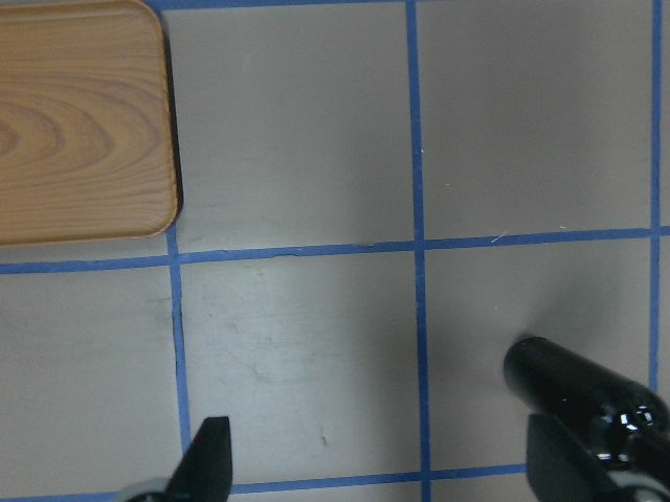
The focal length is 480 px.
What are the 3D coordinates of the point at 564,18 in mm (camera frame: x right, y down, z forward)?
(219, -226, 469)

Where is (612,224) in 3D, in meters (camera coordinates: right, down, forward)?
(0.275, -0.026, 0.488)

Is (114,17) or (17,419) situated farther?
(17,419)

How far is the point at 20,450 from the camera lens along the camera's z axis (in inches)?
19.00

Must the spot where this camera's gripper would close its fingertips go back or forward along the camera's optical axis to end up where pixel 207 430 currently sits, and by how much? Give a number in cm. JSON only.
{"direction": "back", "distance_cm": 2.4}

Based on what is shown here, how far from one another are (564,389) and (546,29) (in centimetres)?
33.7

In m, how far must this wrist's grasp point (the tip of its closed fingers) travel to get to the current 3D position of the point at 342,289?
0.322

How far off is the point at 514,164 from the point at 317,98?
20.4cm

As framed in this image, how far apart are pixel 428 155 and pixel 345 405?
264 millimetres

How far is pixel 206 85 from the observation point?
18.19 inches

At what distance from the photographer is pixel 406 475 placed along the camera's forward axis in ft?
1.639

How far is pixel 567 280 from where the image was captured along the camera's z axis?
0.491 metres

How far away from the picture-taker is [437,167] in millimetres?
476

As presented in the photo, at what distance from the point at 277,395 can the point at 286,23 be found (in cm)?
36.4

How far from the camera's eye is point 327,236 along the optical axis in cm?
47.8

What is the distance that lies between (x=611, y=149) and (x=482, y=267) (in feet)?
0.572

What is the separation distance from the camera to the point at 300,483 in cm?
49.6

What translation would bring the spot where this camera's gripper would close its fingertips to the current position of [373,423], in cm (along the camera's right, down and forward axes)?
(2.2, 11.8, 33.3)

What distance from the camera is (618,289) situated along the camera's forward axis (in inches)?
19.42

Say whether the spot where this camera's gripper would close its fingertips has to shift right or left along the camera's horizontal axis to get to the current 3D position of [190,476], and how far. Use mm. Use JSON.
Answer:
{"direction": "left", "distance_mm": 47}

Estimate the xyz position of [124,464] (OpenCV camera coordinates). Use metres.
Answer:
(-0.218, 0.217, 0.488)

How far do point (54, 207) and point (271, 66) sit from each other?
24.8cm

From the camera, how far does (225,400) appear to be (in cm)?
48.6
